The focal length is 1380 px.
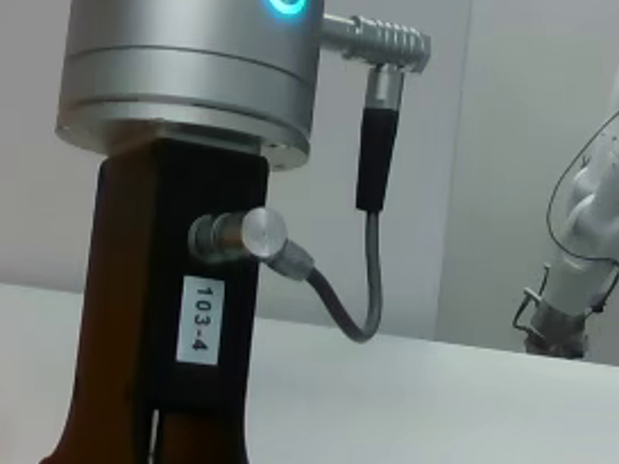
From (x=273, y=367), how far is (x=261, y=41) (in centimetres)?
43.2

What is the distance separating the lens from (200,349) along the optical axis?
0.298 m

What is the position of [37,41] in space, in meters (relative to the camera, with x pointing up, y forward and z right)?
(0.116, 0.833, -0.165)

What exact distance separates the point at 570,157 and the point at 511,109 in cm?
13.0

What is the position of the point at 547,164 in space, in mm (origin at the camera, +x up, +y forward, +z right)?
(118, 2400, 410)

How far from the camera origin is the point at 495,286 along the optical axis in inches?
96.88

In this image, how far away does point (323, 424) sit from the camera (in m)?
0.642

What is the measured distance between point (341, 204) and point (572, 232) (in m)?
1.198

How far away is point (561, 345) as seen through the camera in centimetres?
206.7

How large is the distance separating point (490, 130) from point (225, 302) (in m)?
2.134

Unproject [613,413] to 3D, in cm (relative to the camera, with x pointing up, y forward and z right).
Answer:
(-9.1, 69.8, 15.1)

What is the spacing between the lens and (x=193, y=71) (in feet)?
0.969

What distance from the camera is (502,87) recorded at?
2.381m

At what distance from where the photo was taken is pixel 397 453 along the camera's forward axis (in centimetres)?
61.3

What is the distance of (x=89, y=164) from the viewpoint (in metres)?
0.839

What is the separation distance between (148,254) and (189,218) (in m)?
0.012

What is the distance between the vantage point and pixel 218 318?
0.986 feet

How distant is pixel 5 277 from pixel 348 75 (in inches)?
9.84
